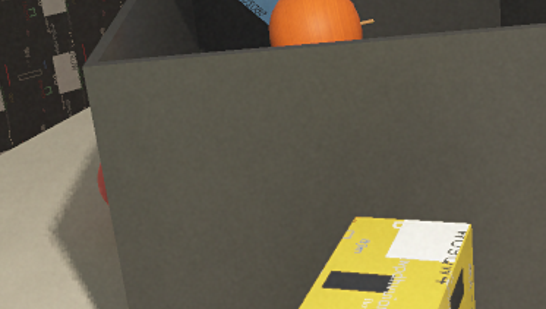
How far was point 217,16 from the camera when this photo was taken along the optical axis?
3.196ft

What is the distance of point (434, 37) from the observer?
1.861 ft

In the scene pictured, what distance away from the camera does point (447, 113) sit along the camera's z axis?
58.5 centimetres

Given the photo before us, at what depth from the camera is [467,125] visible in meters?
0.587

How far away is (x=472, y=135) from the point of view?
1.933ft

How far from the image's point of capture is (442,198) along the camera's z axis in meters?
0.606

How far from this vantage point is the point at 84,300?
2.587 ft

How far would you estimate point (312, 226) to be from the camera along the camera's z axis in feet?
2.022

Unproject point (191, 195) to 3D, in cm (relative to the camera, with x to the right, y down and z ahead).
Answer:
(-4.7, 2.4, 61.1)

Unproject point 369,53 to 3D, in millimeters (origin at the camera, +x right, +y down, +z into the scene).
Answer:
(54, -56, 572)

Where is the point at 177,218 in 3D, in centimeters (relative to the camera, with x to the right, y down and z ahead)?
(-5.6, 3.8, 61.8)

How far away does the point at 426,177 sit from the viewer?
0.601 m
